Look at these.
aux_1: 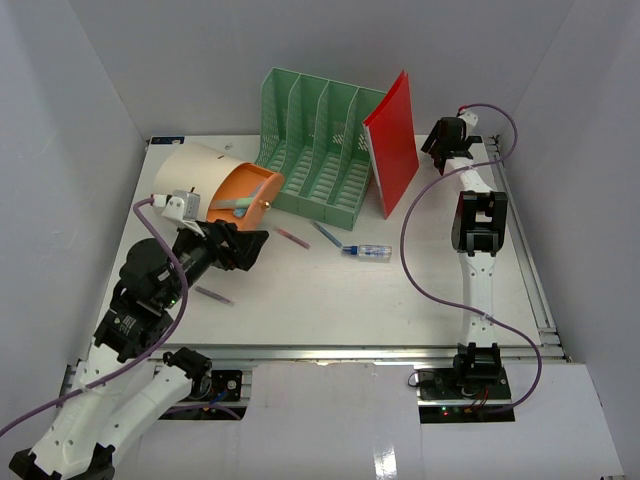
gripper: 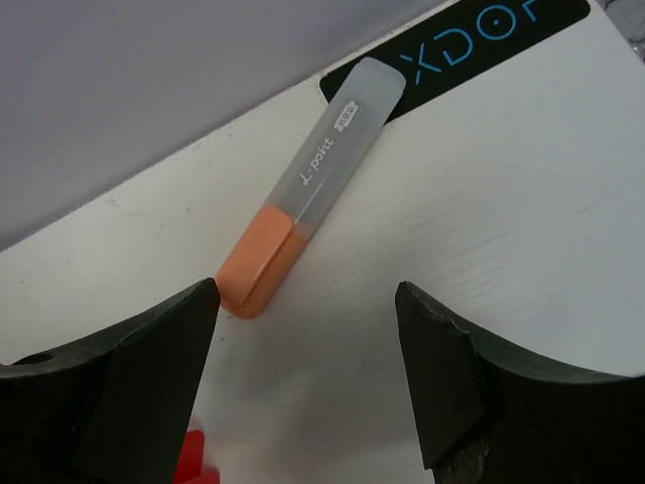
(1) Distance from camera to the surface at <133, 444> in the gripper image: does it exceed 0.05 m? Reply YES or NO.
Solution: YES
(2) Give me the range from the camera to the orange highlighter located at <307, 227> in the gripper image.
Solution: roughly 0.163 m
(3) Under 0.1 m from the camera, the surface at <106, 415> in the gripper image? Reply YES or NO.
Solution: YES
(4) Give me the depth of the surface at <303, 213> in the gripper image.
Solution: roughly 0.163 m
